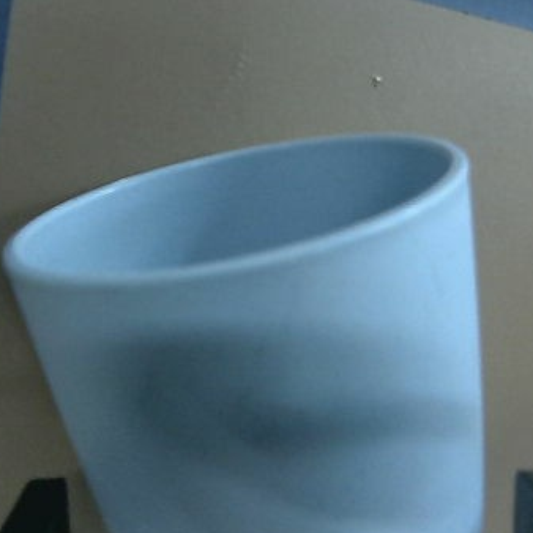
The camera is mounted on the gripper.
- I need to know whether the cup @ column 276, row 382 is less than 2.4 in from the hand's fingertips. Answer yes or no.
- Yes.
